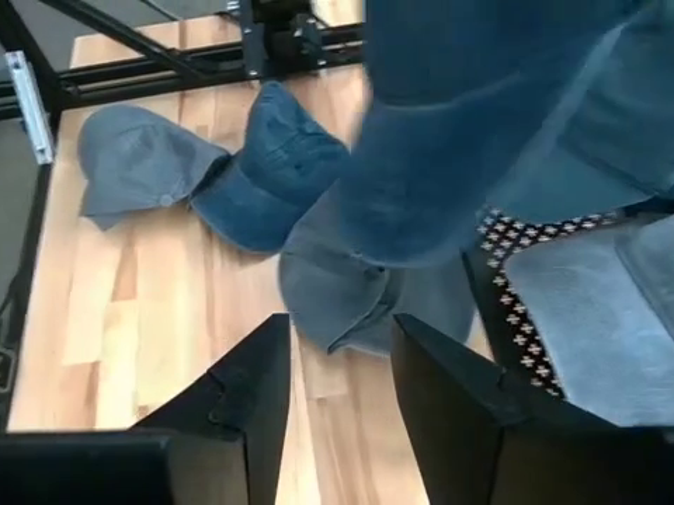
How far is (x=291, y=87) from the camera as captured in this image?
0.703 meters

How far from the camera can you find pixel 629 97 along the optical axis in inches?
12.96

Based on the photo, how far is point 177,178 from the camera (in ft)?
1.834

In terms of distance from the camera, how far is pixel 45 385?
47.4 centimetres

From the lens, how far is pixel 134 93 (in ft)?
2.275

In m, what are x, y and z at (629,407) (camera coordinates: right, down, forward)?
(0.182, 0.097, 0.298)

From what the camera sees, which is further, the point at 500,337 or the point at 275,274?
the point at 275,274

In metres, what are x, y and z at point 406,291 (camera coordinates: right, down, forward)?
(0.074, 0.042, 0.504)

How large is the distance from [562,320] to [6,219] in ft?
6.244

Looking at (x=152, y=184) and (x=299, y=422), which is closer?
(x=299, y=422)

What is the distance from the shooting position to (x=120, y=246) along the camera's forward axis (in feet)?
1.848

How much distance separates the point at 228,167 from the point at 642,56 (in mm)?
435

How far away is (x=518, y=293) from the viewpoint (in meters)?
0.314

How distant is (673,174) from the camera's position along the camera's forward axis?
0.345 m

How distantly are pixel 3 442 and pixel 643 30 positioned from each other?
433mm

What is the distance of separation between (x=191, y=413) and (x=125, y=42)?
2.299ft

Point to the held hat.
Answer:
(479, 126)

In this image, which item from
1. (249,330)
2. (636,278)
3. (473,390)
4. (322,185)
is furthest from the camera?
(322,185)
